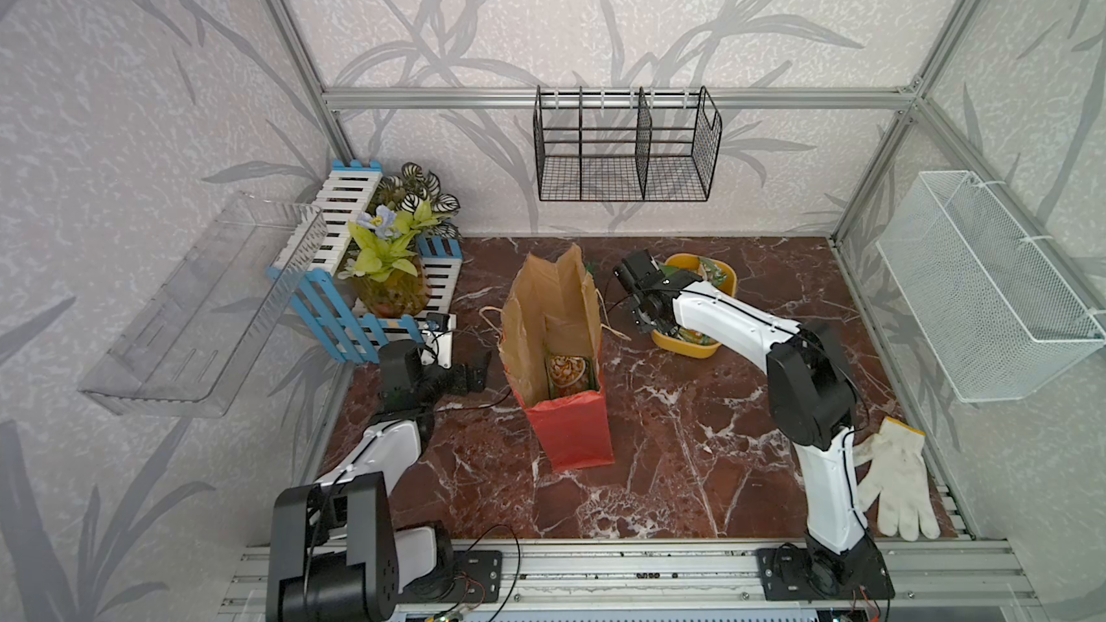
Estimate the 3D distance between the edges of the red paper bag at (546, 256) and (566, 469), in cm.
37.5
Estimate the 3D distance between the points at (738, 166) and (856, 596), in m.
0.849
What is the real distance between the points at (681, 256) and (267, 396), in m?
0.863
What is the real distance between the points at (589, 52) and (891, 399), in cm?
90.7
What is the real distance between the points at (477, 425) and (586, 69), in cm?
72.6
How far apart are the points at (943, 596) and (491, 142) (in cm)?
115.3
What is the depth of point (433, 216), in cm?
91.9
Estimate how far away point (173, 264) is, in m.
0.654
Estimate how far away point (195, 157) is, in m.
0.685
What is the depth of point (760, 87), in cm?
97.5
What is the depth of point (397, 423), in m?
0.634
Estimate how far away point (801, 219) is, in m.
1.252
